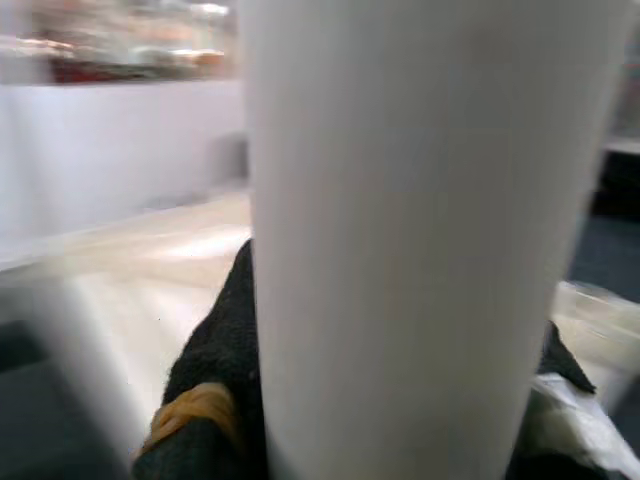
Estimate how far the surface at (350, 17) lies from the surface at (550, 396) in the physical scene. Give it in centimeters. Leave out the unit. 6.4
Give me the range from the camera to the surface at (350, 17). Give it in centimeters. Leave out the unit. 4.4
The surface at (550, 396) vs the surface at (349, 25): is the first one farther from the camera? Yes or no? Yes.
Work out how far the surface at (404, 195) is from the surface at (349, 25). Give it in centimeters. Leave out the unit. 2.0
At what distance from the camera does the surface at (434, 312) appear? Give it in centimeters. Leave out the unit. 5.4
What is the depth value of the surface at (385, 354)? Give it in centimeters. Leave out the unit. 5.7
From this vantage point, how far off is the surface at (453, 328)? Give it in centimeters. Leave out the unit. 5.5
Straight-line distance, the surface at (385, 354) to the surface at (453, 328)? Give it in centimeters. Leave out the unit. 1.0
